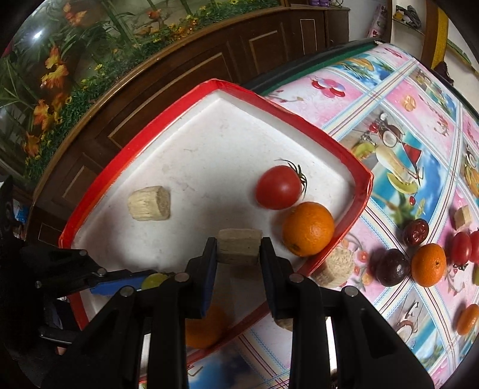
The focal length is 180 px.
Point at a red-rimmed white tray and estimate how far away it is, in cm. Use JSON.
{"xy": [286, 114], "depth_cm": 14.1}
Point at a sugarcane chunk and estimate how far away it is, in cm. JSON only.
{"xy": [239, 246], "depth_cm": 10.8}
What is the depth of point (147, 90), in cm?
61.0
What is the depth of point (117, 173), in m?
0.176
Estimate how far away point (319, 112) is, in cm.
16.7
